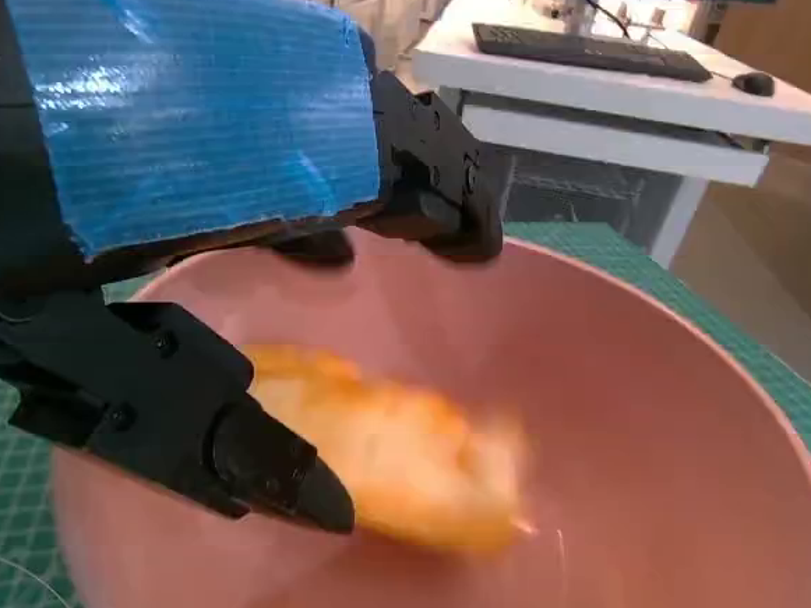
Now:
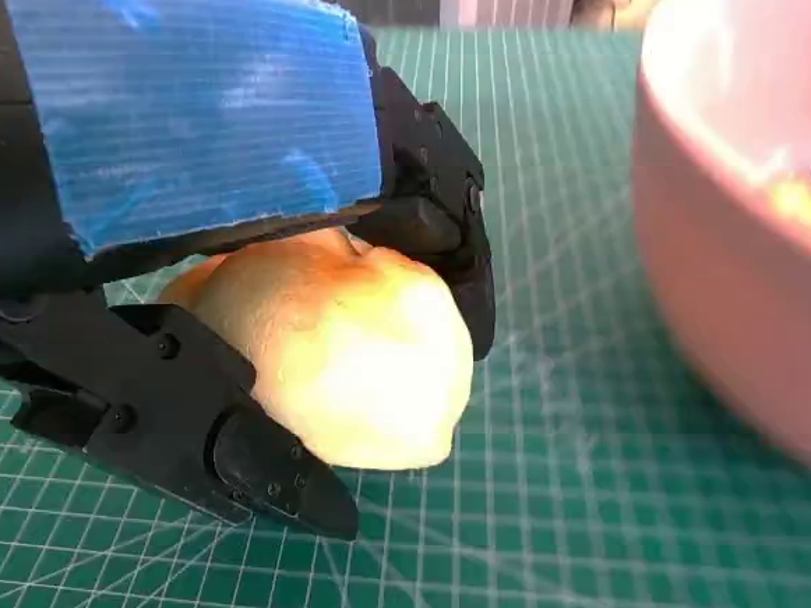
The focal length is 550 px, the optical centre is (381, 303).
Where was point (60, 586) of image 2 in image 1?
out of view
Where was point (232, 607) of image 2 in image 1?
out of view
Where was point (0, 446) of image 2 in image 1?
out of view
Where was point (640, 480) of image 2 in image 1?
out of view
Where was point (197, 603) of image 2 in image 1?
out of view
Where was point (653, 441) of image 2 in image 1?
out of view
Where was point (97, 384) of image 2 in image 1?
on the gripper
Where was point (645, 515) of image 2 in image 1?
out of view
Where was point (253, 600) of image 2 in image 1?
out of view
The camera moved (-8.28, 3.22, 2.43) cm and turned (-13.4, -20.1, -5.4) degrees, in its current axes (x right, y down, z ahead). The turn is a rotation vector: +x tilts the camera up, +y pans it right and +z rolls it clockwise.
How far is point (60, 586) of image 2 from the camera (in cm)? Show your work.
In image 1: out of view, so can't triangulate
Depth ≈ 14.9 cm
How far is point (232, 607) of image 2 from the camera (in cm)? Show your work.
In image 1: out of view, so can't triangulate
Depth ≈ 14.5 cm
